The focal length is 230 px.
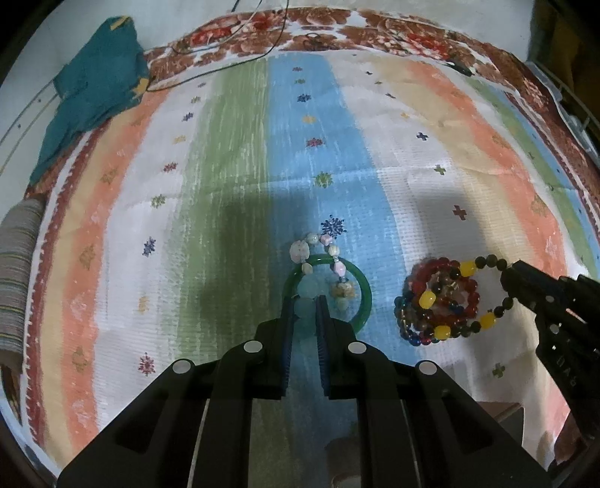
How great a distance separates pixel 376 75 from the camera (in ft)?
1.109

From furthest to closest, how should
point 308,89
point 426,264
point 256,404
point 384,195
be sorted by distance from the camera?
1. point 308,89
2. point 384,195
3. point 426,264
4. point 256,404

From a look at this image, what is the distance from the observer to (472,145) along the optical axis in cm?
25.3

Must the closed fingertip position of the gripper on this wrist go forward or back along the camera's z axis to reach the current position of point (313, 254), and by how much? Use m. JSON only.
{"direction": "forward", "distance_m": 0.069}

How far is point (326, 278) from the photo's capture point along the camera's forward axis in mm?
190

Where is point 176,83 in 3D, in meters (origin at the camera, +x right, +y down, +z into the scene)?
(-0.295, -0.379, 0.369)

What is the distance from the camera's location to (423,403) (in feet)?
0.163

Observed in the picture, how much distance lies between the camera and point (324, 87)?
1.021 feet

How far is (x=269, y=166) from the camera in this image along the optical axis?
24.1 centimetres

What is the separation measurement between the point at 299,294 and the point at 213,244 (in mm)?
92

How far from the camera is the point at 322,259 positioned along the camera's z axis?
19.5cm

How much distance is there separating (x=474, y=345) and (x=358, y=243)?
0.491 feet

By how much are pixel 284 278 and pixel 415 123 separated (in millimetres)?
278

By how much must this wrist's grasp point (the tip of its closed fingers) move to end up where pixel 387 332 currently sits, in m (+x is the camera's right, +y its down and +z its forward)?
(0.068, 0.033, 0.039)

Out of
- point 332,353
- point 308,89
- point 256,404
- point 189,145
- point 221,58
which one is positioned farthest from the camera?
point 221,58

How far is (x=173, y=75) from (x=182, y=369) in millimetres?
658

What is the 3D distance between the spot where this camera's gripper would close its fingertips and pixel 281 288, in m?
0.060

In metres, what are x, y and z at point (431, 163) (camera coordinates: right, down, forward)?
(0.152, -0.101, 0.234)

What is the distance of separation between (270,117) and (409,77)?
1.044 ft

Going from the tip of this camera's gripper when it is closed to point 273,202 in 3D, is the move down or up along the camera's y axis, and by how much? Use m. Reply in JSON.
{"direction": "up", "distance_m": 0.079}

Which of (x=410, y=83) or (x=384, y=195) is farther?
(x=410, y=83)

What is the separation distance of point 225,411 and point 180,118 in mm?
403

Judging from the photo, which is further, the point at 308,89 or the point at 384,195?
the point at 308,89

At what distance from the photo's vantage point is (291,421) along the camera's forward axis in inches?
5.48

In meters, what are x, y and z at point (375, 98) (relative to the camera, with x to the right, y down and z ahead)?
(0.112, -0.236, 0.296)

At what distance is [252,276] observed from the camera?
19.2 cm

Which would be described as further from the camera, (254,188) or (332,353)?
(254,188)
